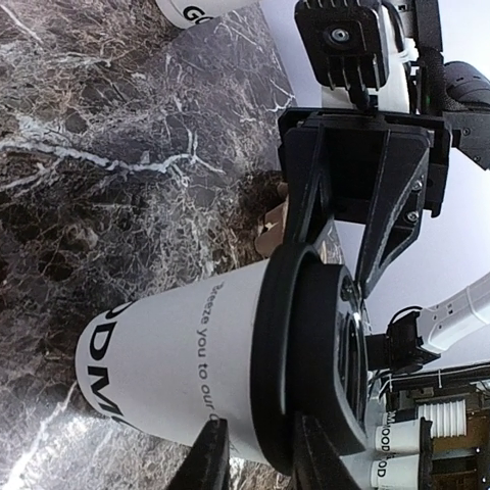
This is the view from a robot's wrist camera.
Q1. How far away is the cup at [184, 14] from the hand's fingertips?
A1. 0.316 m

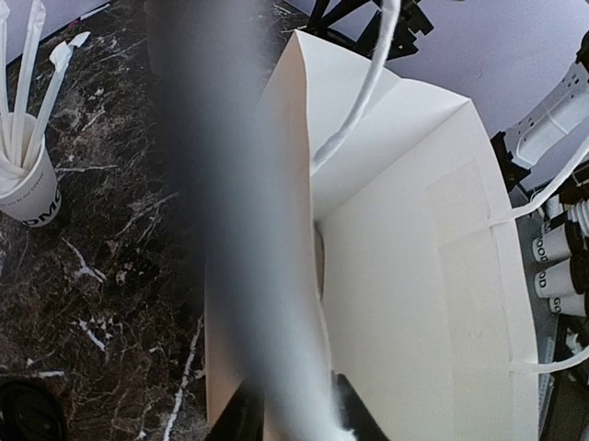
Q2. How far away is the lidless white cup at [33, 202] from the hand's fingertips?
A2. 0.282 m

